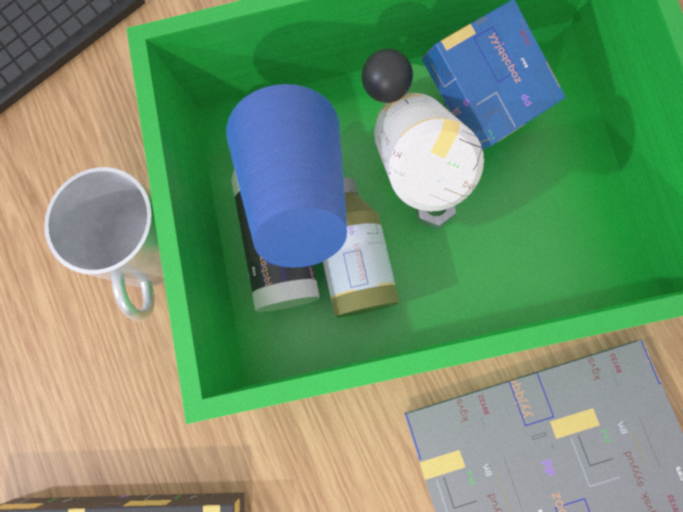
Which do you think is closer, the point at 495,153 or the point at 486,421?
the point at 486,421

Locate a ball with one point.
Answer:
(387, 75)

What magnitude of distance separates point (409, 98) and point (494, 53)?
0.241 feet

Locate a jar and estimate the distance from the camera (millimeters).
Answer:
(428, 153), 321 millimeters

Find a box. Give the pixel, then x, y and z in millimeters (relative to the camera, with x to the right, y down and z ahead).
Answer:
[493, 74], at (116, -138, 386)

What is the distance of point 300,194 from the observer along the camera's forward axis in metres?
0.32

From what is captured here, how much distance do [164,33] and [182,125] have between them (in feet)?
0.25

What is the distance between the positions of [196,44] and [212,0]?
15.5 centimetres

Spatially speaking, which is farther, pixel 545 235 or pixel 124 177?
pixel 545 235

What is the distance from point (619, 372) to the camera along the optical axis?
0.42m

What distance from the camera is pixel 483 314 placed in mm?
449

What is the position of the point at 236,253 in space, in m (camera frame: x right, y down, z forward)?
(-0.099, -0.003, 0.475)

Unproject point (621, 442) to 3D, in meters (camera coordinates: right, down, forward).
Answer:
(0.229, 0.153, 0.415)

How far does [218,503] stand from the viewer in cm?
40.8

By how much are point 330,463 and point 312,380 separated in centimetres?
14.3

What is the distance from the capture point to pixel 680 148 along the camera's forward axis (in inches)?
14.82

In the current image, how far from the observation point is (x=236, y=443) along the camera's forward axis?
0.45m

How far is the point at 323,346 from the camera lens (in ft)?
1.49

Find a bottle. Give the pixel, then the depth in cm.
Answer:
(360,262), 40.8 cm

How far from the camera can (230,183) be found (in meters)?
0.49
